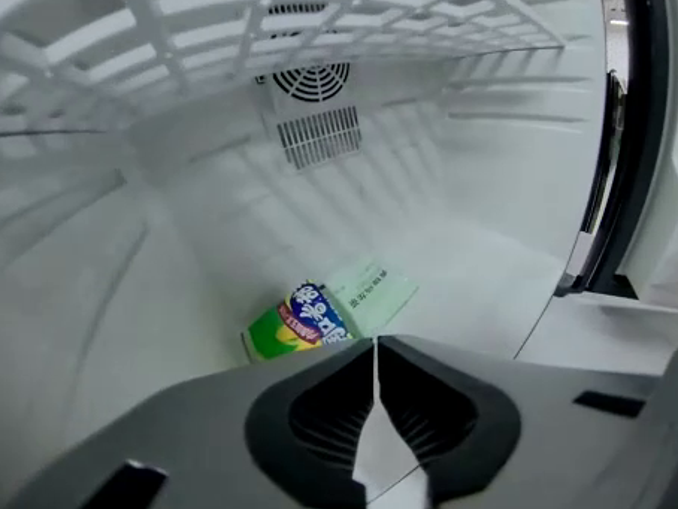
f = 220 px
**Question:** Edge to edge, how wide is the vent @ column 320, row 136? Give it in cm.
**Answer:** 4.3 cm.

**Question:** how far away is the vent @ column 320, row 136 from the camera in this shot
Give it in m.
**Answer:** 0.195 m.

